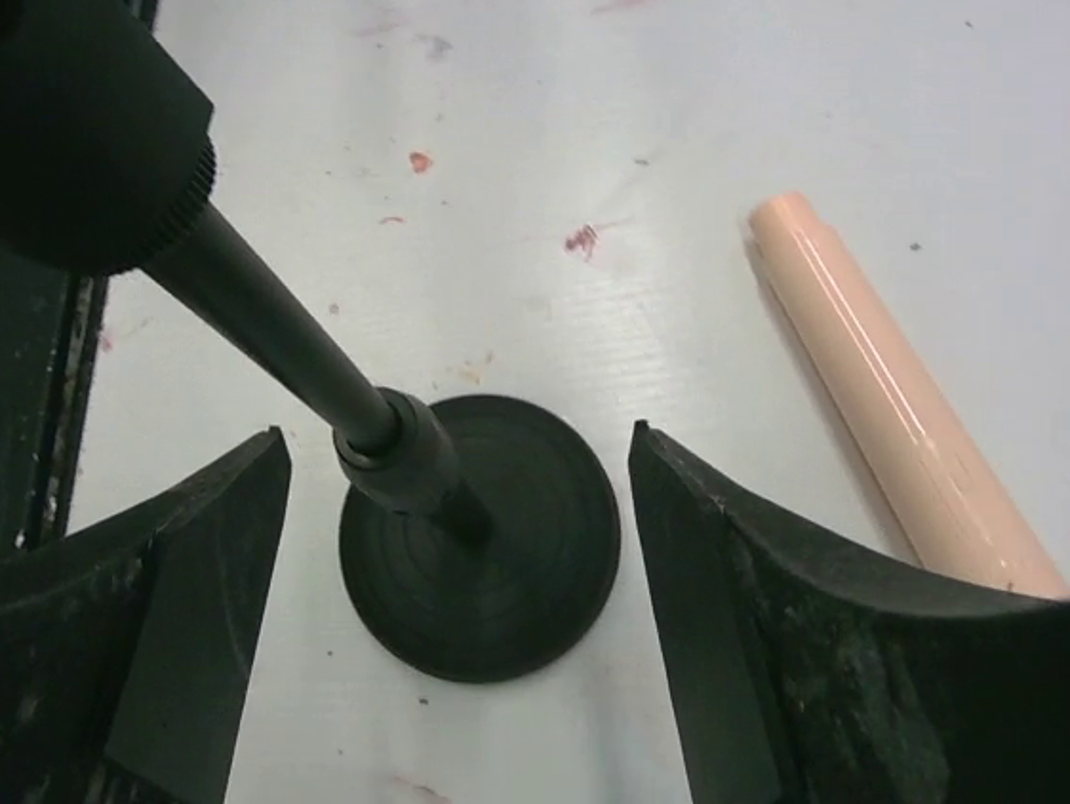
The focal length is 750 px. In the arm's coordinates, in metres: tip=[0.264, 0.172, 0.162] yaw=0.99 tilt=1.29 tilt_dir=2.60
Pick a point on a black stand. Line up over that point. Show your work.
Black stand: at (480, 517)
Spot straight below the gripper: (526, 555)
Offset right in the image ≈ -0.015 m
Offset up in the image ≈ 0.013 m
Image right, in the arm's axes = (cos(yaw), sin(yaw)) = (cos(0.99), sin(0.99)) = (0.549, 0.836)
Image up, in the arm's axes = (-sin(yaw), cos(yaw)) = (-0.836, 0.549)
Move = offset right × image right + offset up × image up = -0.015 × (0.549, 0.836) + 0.013 × (-0.836, 0.549) = (-0.019, -0.005) m
Target = tip + move = (0.264, 0.172) + (-0.019, -0.005) = (0.245, 0.167) m
Length of the move = √((-0.019)² + (-0.005)²) = 0.01965 m
Lined up to begin with (within 0.02 m)? 0.01965 < 0.02, so yes
